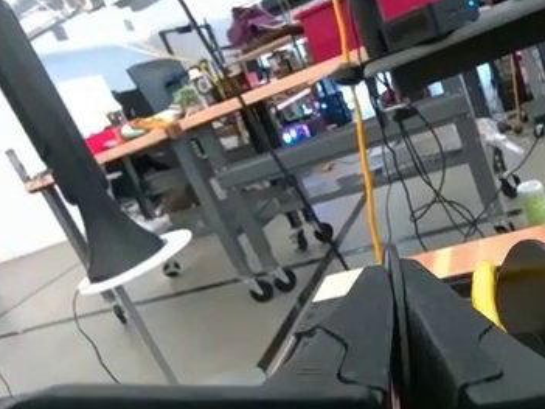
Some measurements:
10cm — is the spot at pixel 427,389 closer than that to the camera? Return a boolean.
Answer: true
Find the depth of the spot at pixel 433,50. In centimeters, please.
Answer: I'd say 71.2cm.
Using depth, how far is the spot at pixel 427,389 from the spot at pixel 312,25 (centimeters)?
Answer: roughly 190.4cm
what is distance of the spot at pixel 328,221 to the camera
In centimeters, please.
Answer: 317.9cm from the camera.
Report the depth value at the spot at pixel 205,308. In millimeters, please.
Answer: 2851mm from the camera.
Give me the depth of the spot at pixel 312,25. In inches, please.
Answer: Estimated at 72.6in.
